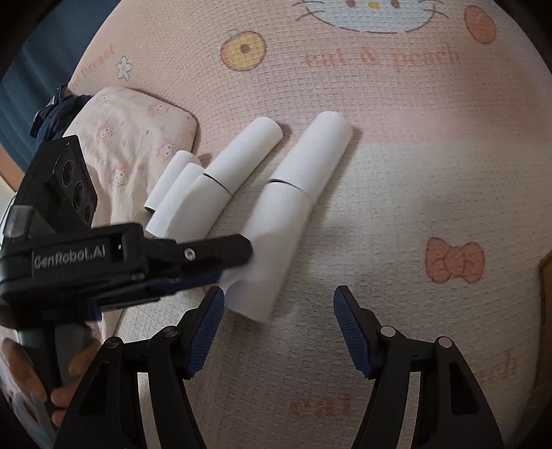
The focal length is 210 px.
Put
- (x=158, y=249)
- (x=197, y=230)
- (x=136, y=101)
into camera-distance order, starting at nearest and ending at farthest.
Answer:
(x=158, y=249) → (x=197, y=230) → (x=136, y=101)

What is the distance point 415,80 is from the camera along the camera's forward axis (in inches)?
6.76

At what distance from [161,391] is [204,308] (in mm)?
49

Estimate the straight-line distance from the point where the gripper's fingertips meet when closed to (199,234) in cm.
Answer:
11.8

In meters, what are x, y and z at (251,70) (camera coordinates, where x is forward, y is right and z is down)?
(0.231, -0.038, -0.228)

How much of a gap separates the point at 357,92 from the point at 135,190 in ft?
1.120

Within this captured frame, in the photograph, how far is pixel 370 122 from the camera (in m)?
0.230

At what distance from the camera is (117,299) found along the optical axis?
7.2 centimetres

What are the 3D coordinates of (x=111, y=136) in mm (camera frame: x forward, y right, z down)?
(249, -286, -163)

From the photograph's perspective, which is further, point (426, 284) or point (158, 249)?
point (426, 284)

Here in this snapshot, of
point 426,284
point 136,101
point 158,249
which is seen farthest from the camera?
point 136,101

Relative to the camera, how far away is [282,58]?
211mm

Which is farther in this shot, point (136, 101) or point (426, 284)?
point (136, 101)

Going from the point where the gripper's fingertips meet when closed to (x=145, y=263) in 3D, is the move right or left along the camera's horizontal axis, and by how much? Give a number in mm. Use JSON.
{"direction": "left", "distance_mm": 61}

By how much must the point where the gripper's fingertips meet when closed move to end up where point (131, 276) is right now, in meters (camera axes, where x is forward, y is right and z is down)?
(-0.052, -0.068, -0.016)

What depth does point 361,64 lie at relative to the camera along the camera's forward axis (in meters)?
0.187

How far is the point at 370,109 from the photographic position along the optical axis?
0.221 meters

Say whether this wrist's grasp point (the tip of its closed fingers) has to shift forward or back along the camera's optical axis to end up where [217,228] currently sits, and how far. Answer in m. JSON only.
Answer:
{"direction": "forward", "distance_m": 0.092}

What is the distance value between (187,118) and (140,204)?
15.6 centimetres

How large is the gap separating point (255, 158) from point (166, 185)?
0.440ft

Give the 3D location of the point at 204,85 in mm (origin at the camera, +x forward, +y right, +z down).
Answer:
(260, -118, -232)

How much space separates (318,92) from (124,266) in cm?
28.5

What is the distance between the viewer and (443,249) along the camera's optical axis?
12.8 cm

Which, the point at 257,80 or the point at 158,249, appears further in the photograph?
the point at 257,80

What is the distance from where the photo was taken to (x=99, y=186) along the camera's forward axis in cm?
24.1

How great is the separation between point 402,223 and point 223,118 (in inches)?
11.28

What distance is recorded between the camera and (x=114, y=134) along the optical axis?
0.250 metres
